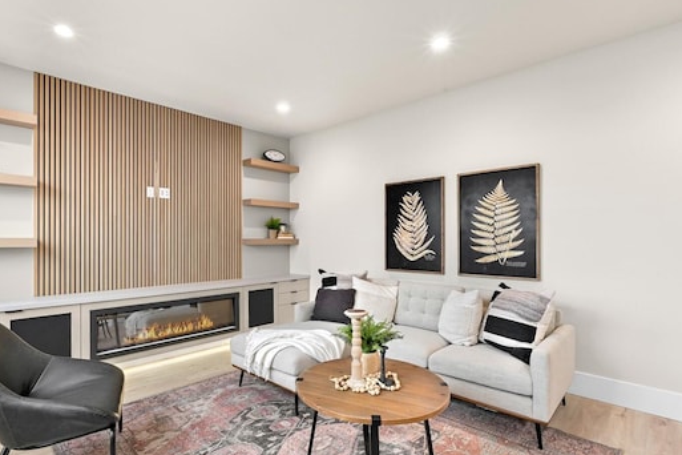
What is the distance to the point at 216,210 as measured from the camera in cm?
471

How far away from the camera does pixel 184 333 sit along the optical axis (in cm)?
396

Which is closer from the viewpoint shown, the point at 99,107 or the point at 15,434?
the point at 15,434

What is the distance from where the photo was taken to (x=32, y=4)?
2.34m

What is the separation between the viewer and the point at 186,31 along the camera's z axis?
107 inches

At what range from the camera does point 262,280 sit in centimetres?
470

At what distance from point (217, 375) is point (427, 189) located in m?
2.84

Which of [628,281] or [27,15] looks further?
[628,281]

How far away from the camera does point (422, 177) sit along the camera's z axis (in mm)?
4166

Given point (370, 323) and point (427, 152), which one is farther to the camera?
point (427, 152)

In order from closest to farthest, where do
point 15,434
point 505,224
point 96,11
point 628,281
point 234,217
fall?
point 15,434 → point 96,11 → point 628,281 → point 505,224 → point 234,217

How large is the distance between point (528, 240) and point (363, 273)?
65.7 inches

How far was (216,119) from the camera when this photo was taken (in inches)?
186

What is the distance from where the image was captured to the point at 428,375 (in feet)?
7.38

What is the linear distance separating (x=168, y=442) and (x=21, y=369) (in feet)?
3.25

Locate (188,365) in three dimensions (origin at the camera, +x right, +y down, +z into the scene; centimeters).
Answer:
(-158, 142, 368)

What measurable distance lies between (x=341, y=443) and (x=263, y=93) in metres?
3.30

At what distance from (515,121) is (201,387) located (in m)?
3.66

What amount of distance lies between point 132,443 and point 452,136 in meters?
3.78

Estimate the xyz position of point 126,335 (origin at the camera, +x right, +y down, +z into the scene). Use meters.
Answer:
(-2.12, 1.07, 3.50)

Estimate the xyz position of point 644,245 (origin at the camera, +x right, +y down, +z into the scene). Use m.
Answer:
(2.24, 0.14, 2.93)

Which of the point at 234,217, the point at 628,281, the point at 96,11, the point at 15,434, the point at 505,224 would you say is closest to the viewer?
the point at 15,434

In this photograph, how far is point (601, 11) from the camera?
8.83ft
